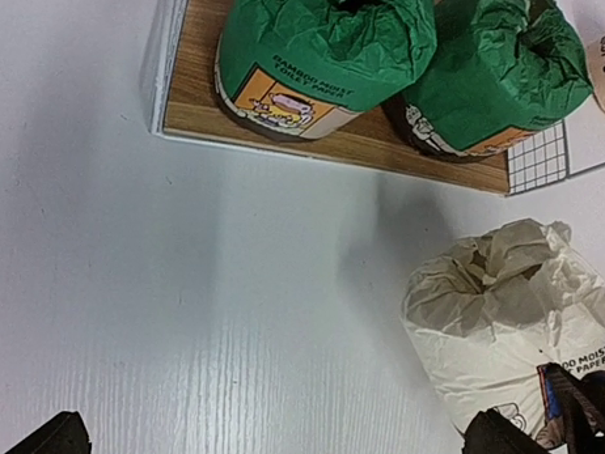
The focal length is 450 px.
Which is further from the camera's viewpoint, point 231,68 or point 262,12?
point 231,68

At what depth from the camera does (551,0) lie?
245 mm

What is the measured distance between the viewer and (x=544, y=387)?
0.208 metres

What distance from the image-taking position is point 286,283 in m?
0.301

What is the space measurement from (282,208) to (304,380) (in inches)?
4.72

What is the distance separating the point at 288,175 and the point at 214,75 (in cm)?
8.7

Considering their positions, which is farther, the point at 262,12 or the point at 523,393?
the point at 523,393

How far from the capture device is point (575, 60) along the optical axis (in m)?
0.253

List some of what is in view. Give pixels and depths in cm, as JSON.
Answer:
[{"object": "desk", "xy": [43, 237], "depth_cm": 25.2}]

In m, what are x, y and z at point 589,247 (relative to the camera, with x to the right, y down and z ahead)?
(0.311, 0.024, 0.415)

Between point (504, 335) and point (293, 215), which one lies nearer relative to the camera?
point (504, 335)

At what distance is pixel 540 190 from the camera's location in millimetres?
395

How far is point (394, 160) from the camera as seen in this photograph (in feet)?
1.077

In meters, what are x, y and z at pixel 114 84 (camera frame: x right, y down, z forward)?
(-0.129, -0.098, 0.278)

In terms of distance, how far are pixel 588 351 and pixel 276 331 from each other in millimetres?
193

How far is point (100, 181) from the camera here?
0.268 metres

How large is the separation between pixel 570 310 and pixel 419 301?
83 mm

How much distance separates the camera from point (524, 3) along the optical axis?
240 mm
